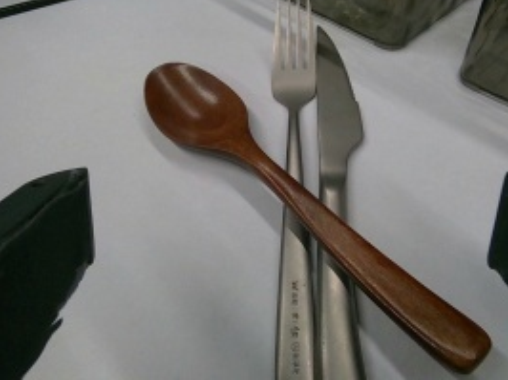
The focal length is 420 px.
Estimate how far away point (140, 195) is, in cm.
18.3
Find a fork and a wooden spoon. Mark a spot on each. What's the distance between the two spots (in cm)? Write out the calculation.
Fork: pixel (295, 35), depth ≈ 24.7 cm
Wooden spoon: pixel (195, 107), depth ≈ 19.0 cm
Offset across the image ≈ 7.1 cm
Depth offset = 24.7 − 19.0 = 5.7 cm
Distance = √(offset across the image² + depth offset²) = √(7.1² + 5.7²) = 9.1 cm
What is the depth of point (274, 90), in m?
0.217
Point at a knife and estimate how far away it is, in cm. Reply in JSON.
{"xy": [331, 302], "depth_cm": 13.8}
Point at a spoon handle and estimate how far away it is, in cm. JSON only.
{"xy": [434, 323], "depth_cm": 11.8}
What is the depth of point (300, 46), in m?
0.239
